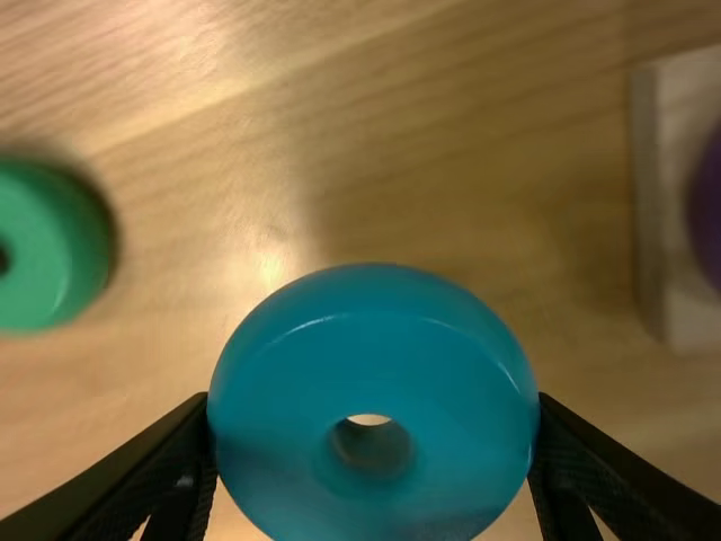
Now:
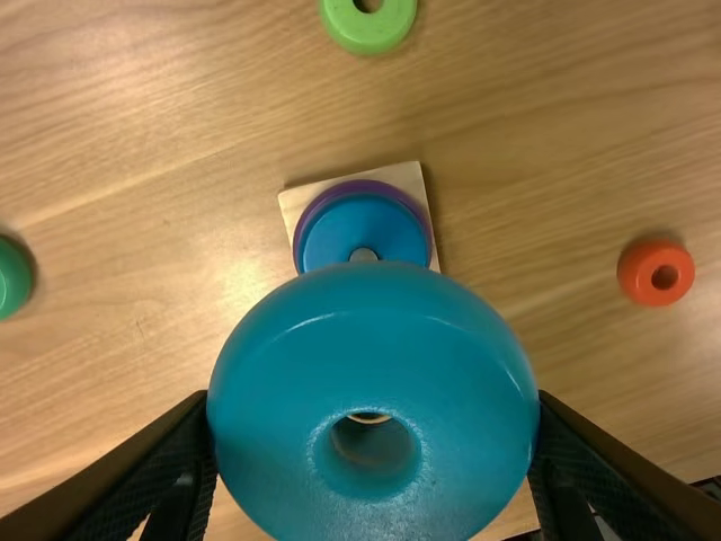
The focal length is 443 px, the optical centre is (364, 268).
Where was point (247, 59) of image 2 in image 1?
out of view
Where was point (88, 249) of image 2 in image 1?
[217, 197]
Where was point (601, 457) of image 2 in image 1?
on the gripper
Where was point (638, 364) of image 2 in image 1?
out of view
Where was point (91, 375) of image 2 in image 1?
hidden
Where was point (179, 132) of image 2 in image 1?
out of view
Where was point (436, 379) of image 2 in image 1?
moved
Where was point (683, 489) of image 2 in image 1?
on the gripper
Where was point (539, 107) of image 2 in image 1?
out of view
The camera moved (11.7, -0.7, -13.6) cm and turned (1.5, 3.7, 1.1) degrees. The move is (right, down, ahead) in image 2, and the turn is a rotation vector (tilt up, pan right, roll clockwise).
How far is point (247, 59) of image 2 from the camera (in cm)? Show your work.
Match in image 1: out of view, so can't triangulate
Estimated depth ≈ 25.1 cm
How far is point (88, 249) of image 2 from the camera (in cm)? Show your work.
Match in image 1: (217, 197)
Lens distortion: small
Without the rotation = (217, 197) rotated by (-1.5, -3.7, -1.1) degrees = (184, 210)
Parallax in x = 184 - 88 = 96 px
Pixels from centre = 184 - 364 = -180 px
Depth = (focal length · move right - pixels from centre · move ahead) / parallax = (443 · 11.7 - (-180) · (-13.6)) / 96 = (5183.1 - 2448) / 96 = 2735.1 / 96 = 28.5 cm
